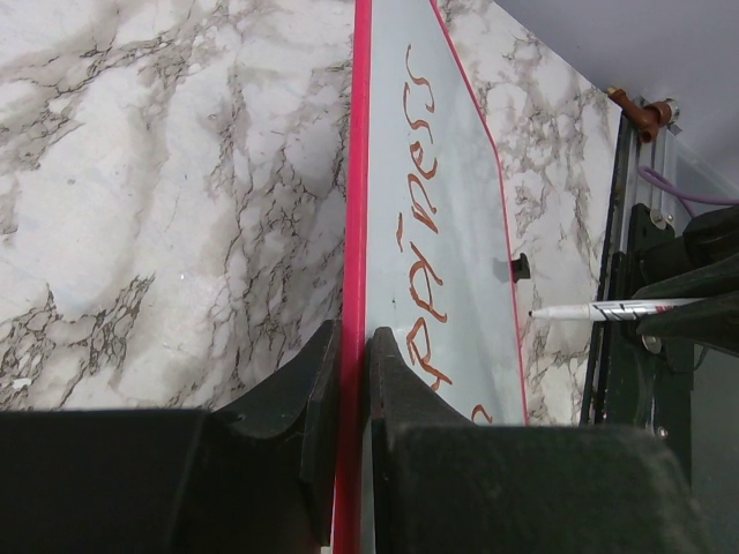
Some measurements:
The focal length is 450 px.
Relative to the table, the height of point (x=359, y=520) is 7.8 inches.
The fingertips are 7.0 inches off the table.
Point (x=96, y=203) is 0.0 inches above the table.
